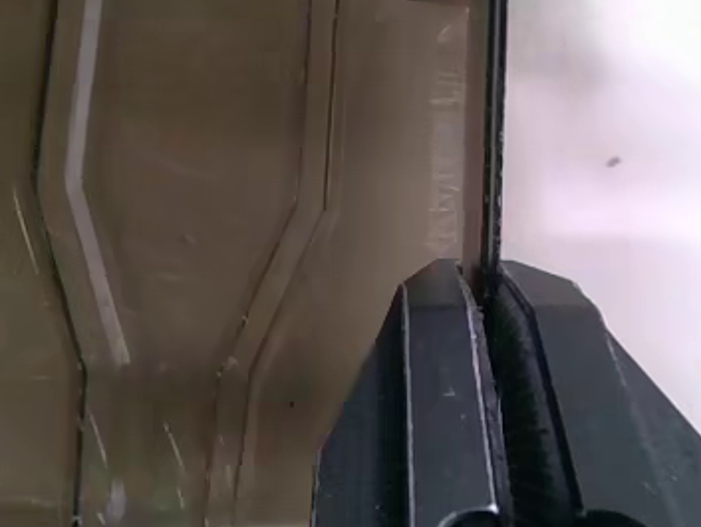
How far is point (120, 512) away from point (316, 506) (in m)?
0.047

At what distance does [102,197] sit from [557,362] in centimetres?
6.5

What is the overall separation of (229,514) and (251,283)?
3.0 centimetres

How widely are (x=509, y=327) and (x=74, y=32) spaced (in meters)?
0.073

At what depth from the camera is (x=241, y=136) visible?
0.109 m

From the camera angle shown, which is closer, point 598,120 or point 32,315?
point 32,315

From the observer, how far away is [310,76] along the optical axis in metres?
0.111

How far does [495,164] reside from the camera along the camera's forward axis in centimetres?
10.8

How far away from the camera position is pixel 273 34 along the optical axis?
11.2 centimetres

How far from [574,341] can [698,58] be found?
9.3 centimetres

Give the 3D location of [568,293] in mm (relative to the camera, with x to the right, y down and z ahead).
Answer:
(23, 3, 83)

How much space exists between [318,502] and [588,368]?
1.06 inches

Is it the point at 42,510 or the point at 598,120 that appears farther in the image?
the point at 598,120

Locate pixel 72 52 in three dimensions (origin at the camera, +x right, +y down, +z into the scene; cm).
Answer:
(-3.9, -2.9, 10.9)

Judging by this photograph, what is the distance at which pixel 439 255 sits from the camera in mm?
108

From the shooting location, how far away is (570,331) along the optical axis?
0.246 ft

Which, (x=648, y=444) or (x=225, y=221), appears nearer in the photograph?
(x=648, y=444)

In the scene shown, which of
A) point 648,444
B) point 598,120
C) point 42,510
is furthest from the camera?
point 598,120

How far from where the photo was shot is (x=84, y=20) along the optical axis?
0.109 meters

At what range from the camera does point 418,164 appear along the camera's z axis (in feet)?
0.366

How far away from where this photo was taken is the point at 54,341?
0.103 meters

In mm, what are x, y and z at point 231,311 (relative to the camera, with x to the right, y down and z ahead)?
(-16, 6, 106)

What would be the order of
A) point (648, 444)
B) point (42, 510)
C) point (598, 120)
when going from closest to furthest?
point (648, 444) → point (42, 510) → point (598, 120)
